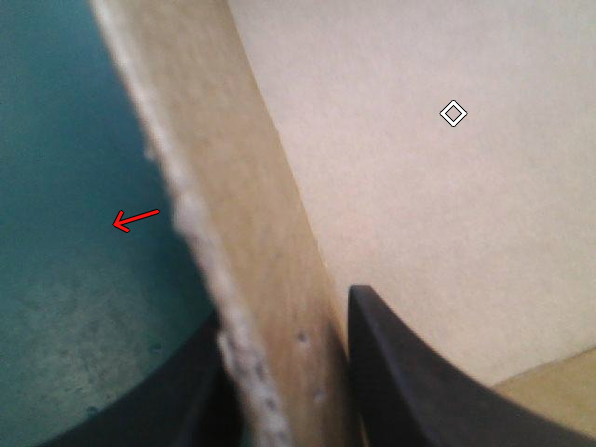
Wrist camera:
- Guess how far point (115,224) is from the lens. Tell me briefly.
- Close to 15.2 cm.
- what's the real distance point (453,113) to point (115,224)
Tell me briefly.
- 11.8 cm
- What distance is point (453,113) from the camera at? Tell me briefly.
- Close to 15.5 cm.
